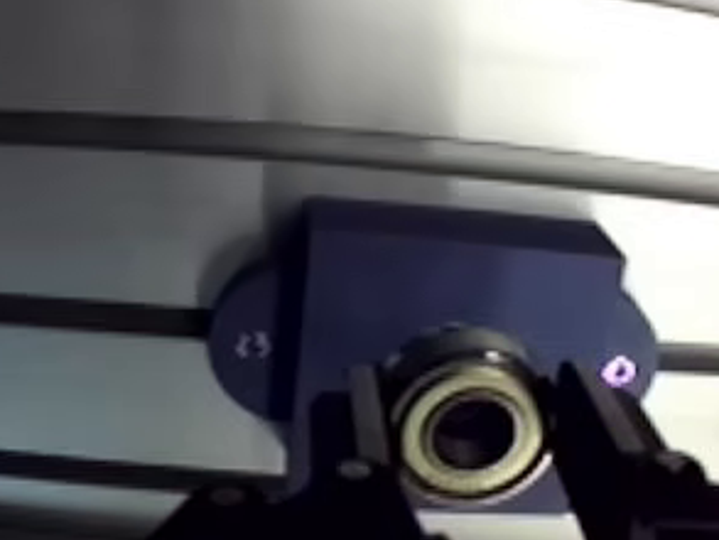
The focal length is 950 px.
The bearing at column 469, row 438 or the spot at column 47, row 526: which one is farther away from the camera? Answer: spot at column 47, row 526
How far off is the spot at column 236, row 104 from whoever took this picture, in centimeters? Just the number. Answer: 22.2
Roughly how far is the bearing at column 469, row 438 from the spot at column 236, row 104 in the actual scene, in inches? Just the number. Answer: 3.8
